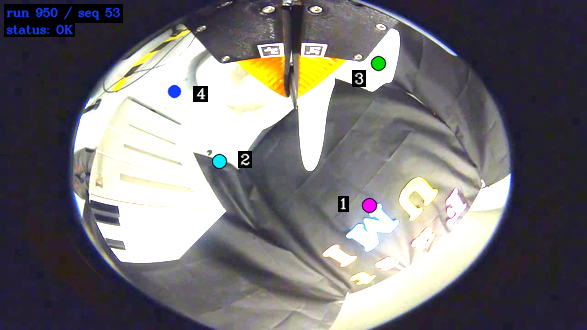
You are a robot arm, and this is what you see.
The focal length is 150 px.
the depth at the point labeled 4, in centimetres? ~49.5 cm
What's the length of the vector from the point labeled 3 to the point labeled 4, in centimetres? ~85.8 cm
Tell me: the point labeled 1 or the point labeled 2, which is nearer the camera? The point labeled 1
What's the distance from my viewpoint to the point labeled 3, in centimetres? ~32.2 cm
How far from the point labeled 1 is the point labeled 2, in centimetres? ~121.7 cm
